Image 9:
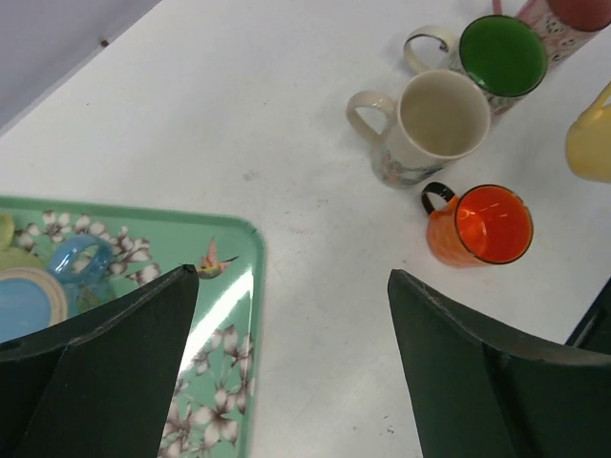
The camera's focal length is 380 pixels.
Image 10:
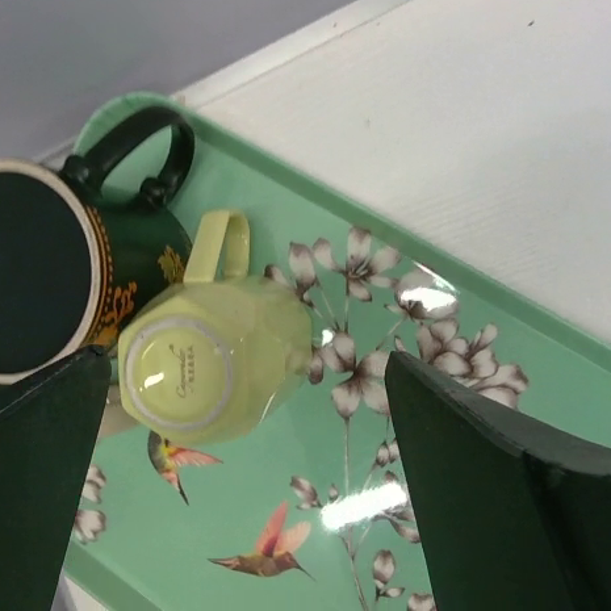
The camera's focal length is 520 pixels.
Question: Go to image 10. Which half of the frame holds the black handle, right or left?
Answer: Left.

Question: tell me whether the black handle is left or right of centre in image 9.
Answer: Right.

